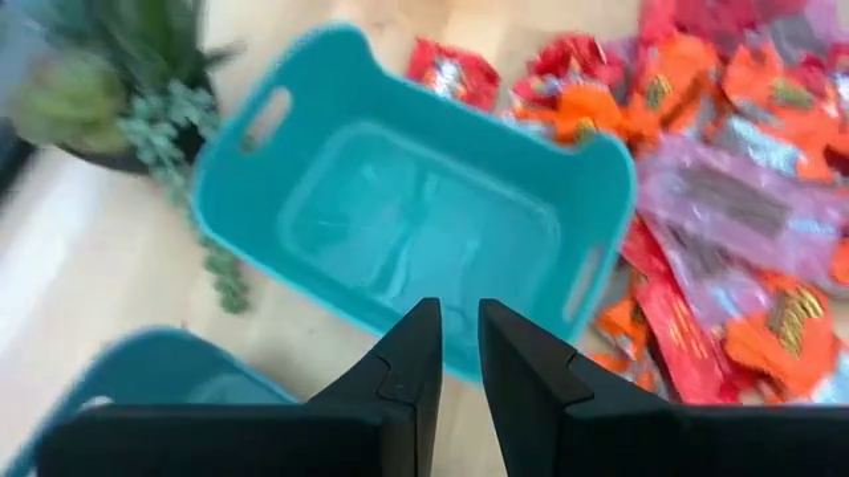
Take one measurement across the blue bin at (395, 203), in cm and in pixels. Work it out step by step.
Real span: about 20.8 cm
Opposite edges: (225, 123), (603, 285)
Apparent span = sqrt((603 - 225)^2 + (285 - 123)^2) = 411 px
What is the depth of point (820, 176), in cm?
26.0
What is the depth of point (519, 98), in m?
0.297
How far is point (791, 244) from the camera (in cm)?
24.7
